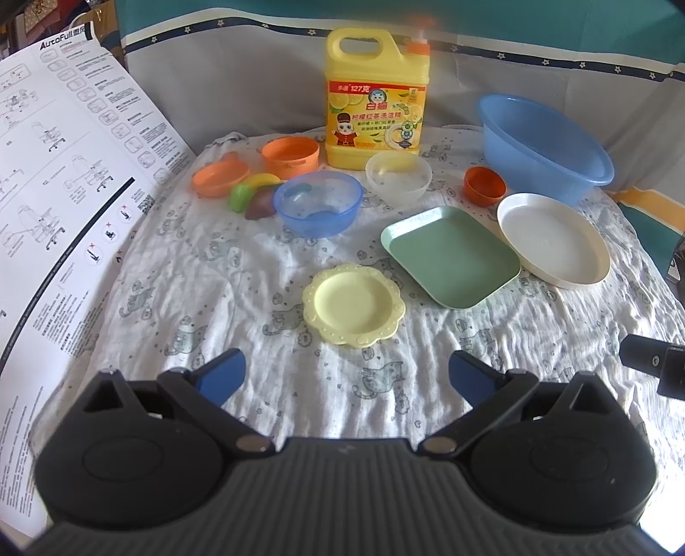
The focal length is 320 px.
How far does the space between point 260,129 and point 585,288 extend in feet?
2.107

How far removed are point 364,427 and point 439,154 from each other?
1.505 feet

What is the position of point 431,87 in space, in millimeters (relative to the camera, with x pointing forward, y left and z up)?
(522, -166, 361)

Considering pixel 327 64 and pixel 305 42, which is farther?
pixel 305 42

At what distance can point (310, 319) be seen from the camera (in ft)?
0.952

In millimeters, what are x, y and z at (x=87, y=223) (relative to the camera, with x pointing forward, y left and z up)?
(352, 383, 76)

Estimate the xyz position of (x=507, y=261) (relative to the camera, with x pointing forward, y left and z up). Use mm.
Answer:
(349, -196, 16)

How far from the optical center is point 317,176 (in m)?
0.400

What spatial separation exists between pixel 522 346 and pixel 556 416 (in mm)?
253

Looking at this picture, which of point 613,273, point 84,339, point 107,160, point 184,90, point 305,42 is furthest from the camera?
point 184,90

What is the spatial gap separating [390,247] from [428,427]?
21.0cm

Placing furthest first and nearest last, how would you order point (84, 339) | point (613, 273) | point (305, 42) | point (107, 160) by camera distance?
point (305, 42) > point (107, 160) > point (613, 273) > point (84, 339)

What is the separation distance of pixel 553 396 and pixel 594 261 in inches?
16.08

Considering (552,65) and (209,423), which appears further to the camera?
(552,65)

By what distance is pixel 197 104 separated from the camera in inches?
22.16

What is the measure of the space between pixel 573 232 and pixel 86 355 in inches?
27.72

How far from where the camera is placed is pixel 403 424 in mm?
232

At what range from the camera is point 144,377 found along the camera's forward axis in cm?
25.5

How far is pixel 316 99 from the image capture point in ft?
1.802

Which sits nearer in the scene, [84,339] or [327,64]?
[84,339]

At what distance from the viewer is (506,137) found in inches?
15.43

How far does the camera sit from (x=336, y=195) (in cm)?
42.2

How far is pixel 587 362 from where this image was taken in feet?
0.842
